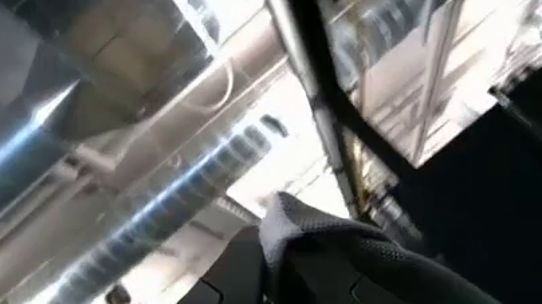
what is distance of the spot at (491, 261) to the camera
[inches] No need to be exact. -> Close to 52 in.
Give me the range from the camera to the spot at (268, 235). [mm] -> Maybe 93 mm.
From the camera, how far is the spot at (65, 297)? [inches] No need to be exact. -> Close to 101 in.
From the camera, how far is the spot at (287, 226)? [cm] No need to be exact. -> About 9 cm from the camera.
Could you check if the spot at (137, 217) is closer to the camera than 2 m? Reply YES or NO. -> NO
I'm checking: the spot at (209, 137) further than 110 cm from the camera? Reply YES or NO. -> YES
